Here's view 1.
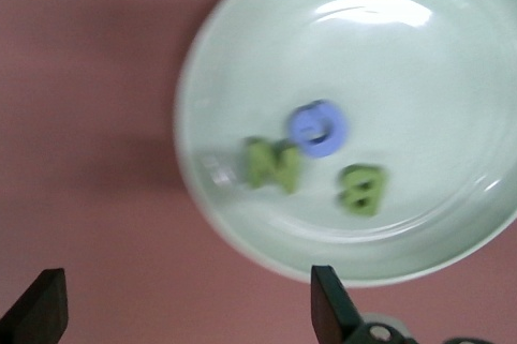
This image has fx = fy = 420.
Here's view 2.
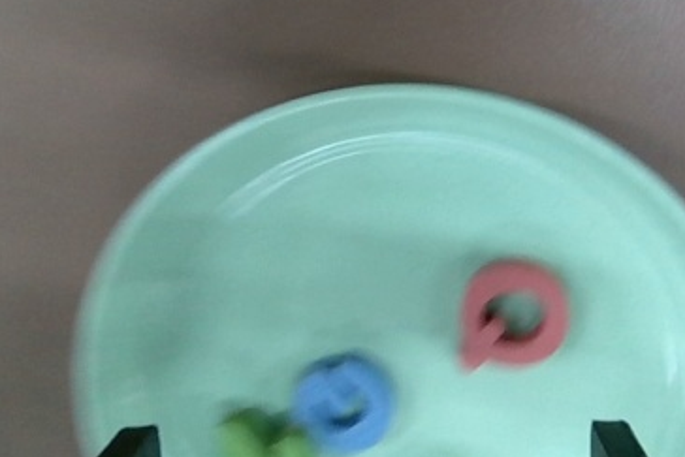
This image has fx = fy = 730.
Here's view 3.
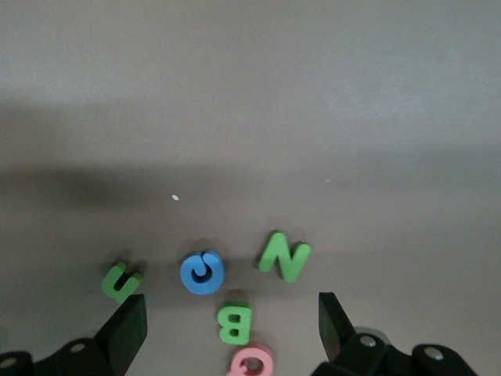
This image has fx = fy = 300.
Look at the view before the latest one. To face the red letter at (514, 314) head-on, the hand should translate 1.5 inches right and 0.4 inches up.
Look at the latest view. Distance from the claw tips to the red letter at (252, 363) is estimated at 4.2 inches.
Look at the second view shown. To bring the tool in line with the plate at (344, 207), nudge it left.
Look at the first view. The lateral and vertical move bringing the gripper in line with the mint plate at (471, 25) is 5.6 inches right and 4.1 inches up.
